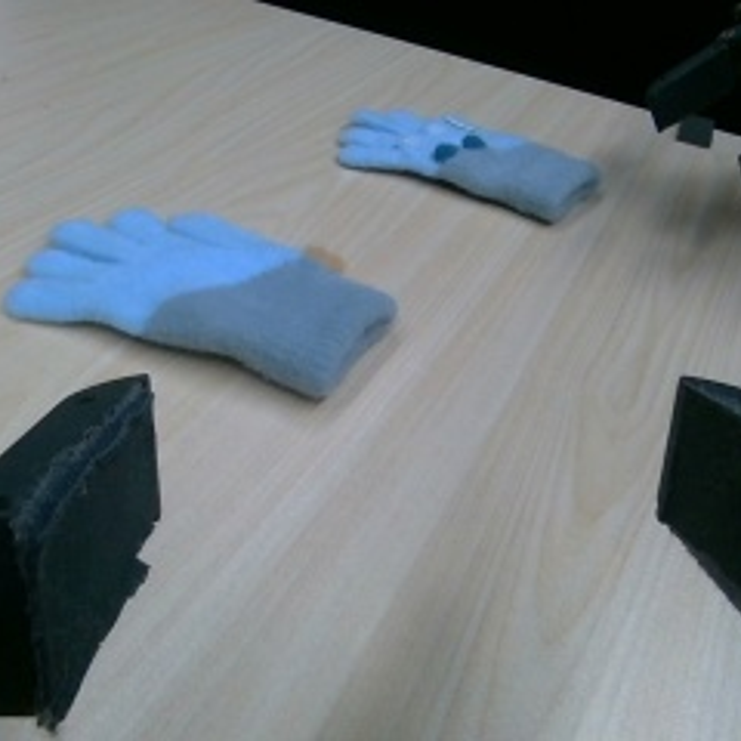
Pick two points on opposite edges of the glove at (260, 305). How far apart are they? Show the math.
Physical span: about 13.1 cm
Edges: (48, 248), (379, 337)
Span in pixels = sqrt((379 - 48)^2 + (337 - 248)^2) = 343 px
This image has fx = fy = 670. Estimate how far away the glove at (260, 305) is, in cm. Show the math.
Distance from the camera = focal length * physical span / span in pixels = 670 * 13.1 / 343 = 25.6 cm
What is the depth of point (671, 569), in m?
0.18
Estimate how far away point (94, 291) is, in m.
0.23
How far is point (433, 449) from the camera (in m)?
0.21
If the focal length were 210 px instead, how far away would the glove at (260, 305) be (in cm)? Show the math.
Distance from the camera = focal length * physical span / span in pixels = 210 * 13.1 / 343 = 8.0 cm
